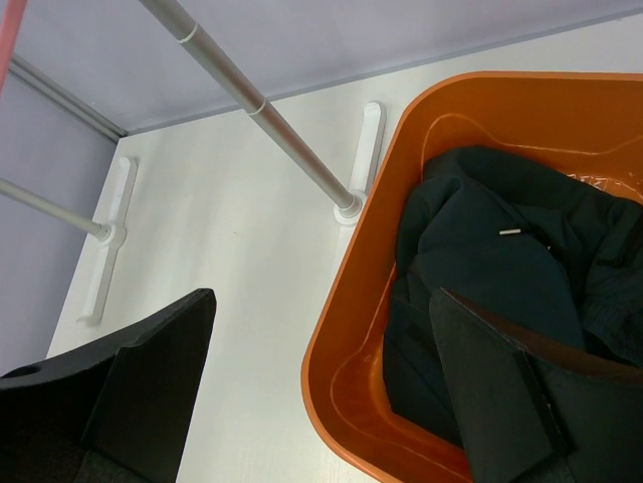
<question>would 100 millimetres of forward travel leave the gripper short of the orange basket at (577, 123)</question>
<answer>Yes</answer>
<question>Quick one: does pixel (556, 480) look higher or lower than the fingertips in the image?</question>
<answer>Lower</answer>
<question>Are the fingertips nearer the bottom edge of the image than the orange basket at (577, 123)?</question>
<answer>Yes</answer>
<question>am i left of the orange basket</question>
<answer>Yes</answer>
